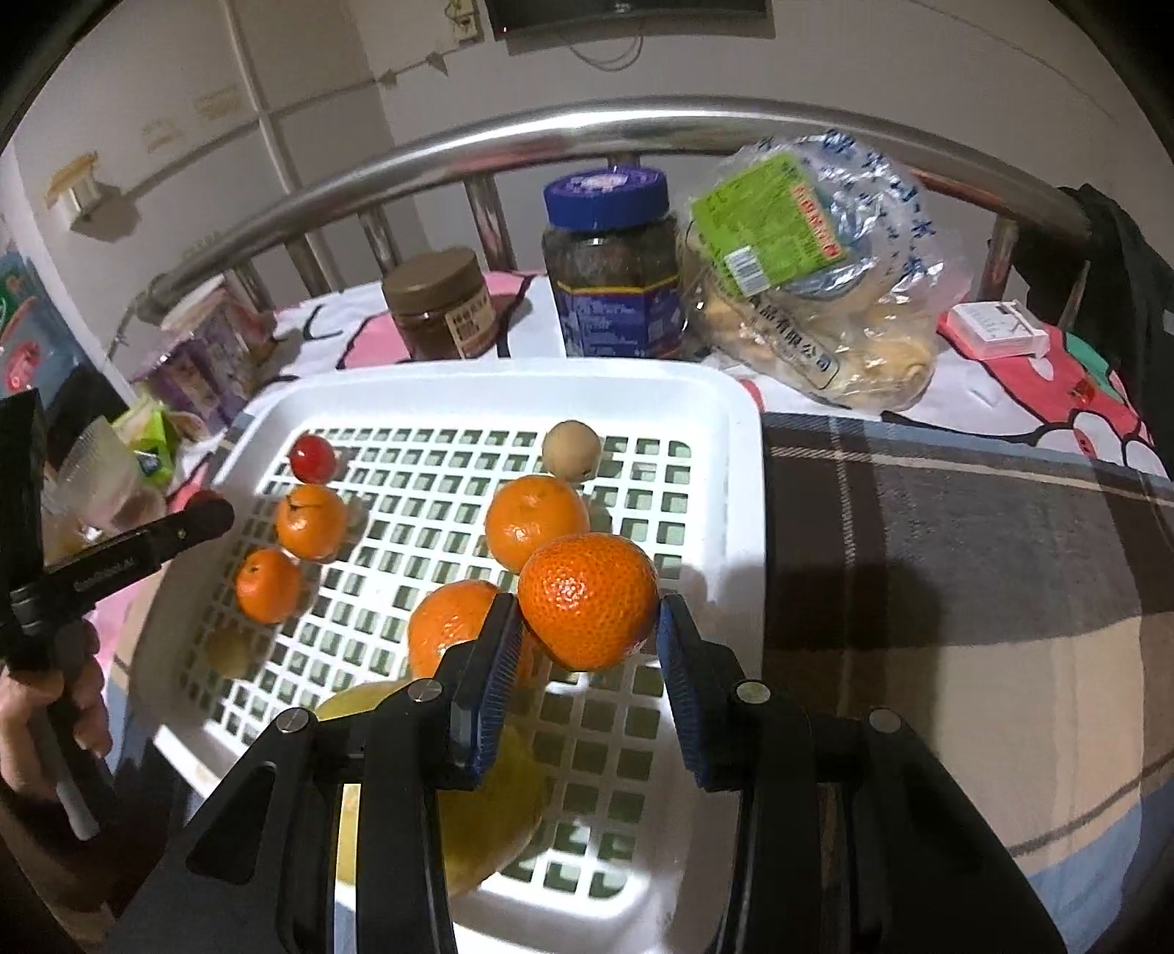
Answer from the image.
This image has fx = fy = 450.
<question>Can you estimate how wide the mandarin at x=588, y=594 actually is in mm?</question>
<answer>roughly 33 mm</answer>
<question>The plaid blanket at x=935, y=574 and the white slotted tray: which is further from the camera?</question>
<answer>the plaid blanket</answer>
